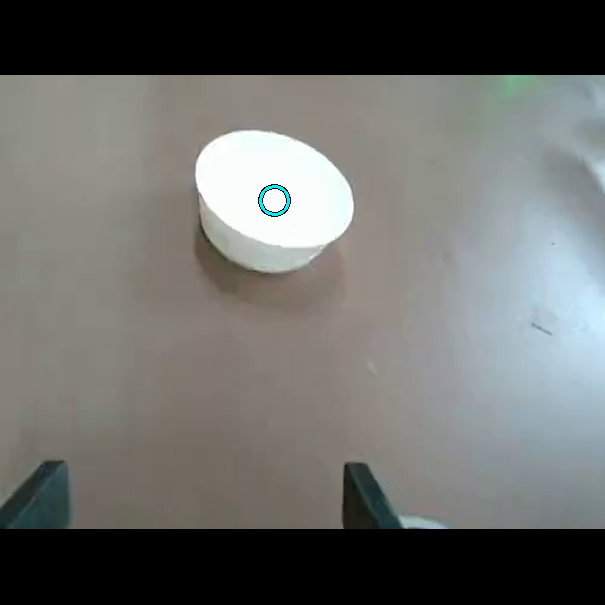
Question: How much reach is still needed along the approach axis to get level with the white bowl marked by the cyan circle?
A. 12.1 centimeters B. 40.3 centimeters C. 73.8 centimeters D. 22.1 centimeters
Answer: D

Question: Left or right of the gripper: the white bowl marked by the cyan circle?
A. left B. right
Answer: B

